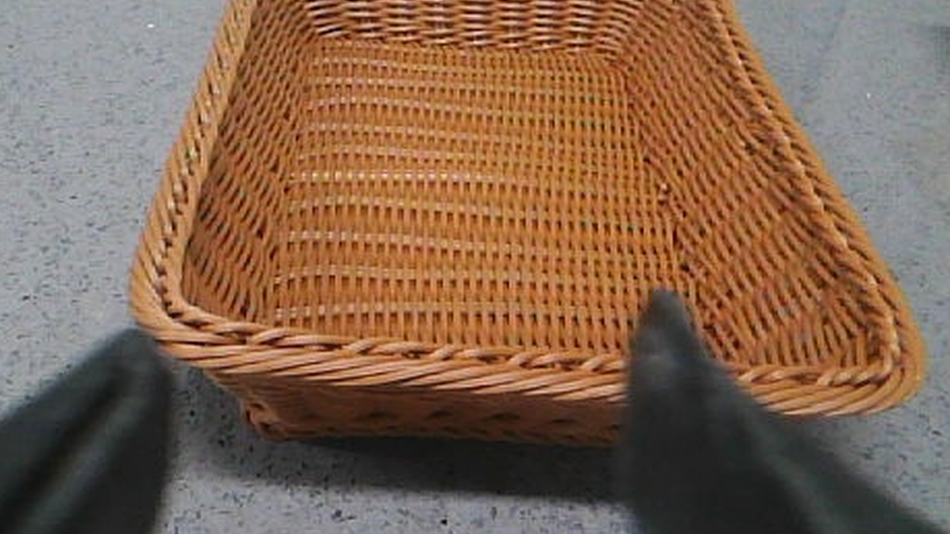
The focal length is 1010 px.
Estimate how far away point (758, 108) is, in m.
0.43
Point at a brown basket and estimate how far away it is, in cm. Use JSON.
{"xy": [464, 137], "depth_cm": 49.5}
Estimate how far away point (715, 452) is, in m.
0.10
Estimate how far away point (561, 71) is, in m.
0.56
